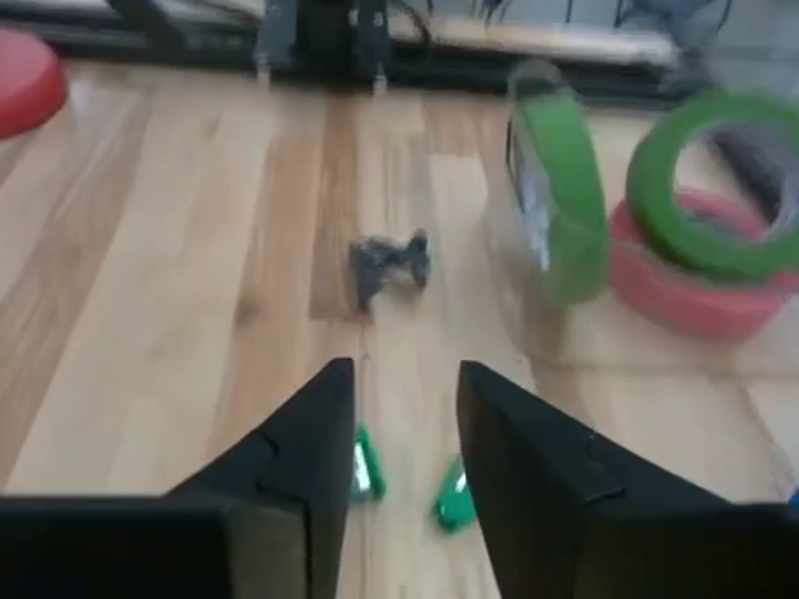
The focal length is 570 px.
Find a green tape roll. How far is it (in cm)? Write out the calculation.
Pixel: (701, 248)
Edges: (736, 93), (736, 276)
Apparent size = 276 - 93 = 183 px
True size ~ 11.6 cm
Distance from the camera = focal length * true size / apparent size = 570 * 11.6 / 183 = 36.1 cm
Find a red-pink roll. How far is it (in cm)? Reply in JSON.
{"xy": [713, 310], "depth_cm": 34.4}
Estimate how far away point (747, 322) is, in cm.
34.9
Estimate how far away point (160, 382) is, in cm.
30.2
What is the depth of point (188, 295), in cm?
34.5
